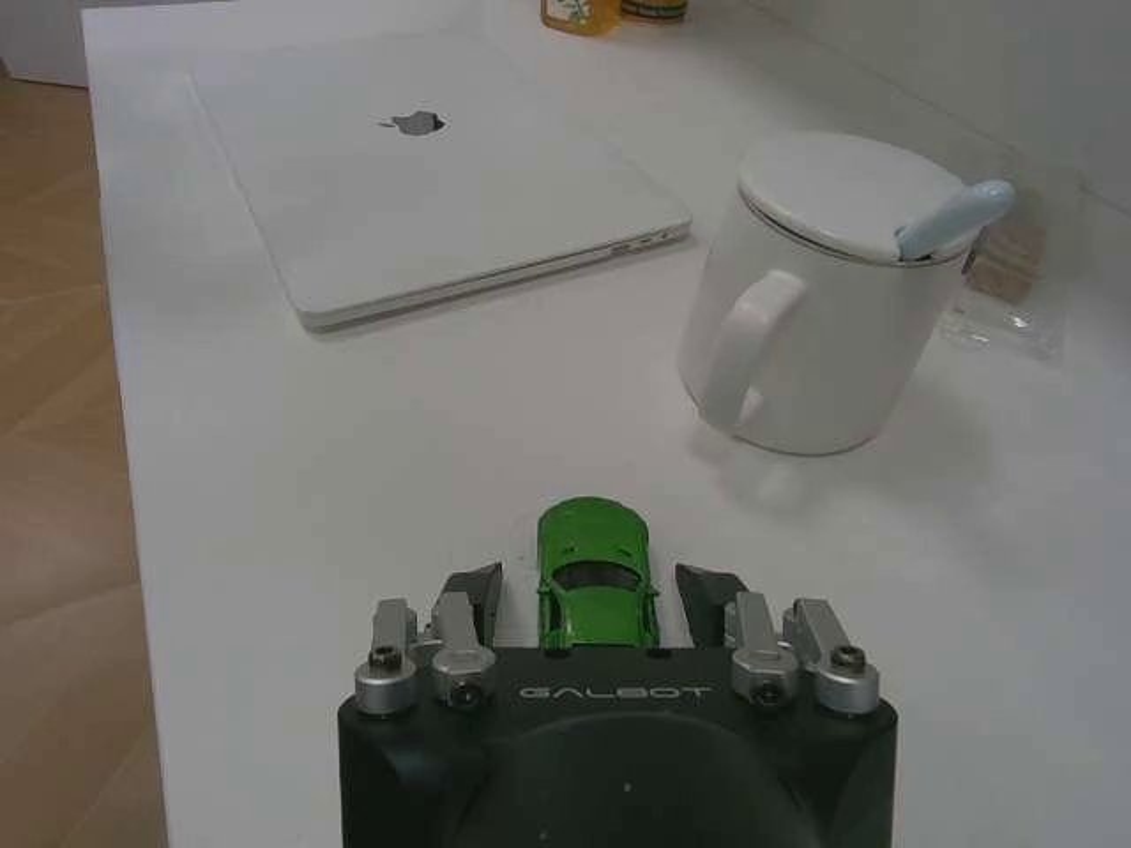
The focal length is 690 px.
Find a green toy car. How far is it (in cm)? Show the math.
Location: (594, 587)
Opposite edges: (541, 573), (649, 570)
Span in pixels = √((649 − 541)² + (573 − 570)²) = 108 px
Real span ≈ 3.3 cm
Depth = focal length × real span ÷ span in pixels = 690 × 3.3 ÷ 108 = 21.1 cm
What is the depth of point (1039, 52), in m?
0.439
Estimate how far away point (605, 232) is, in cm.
34.7
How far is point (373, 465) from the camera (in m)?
0.251
